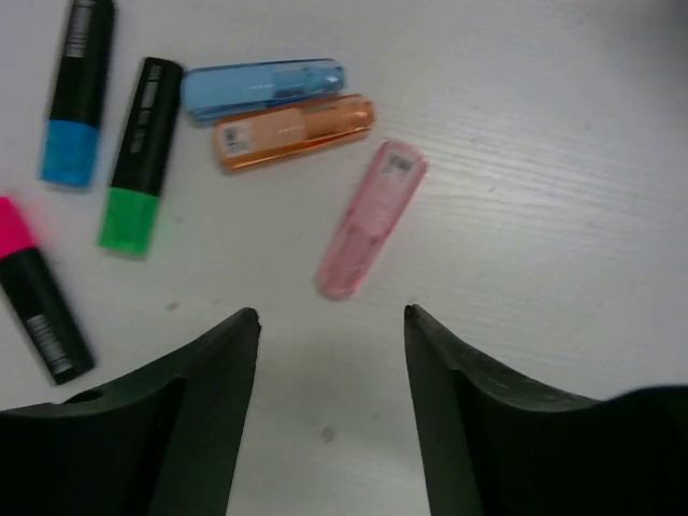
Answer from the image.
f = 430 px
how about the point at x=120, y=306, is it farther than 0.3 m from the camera No.
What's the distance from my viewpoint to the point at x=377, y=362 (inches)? Approximately 8.8 in.
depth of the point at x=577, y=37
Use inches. Approximately 8.7 in.
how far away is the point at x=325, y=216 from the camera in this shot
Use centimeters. Approximately 22.7 cm.
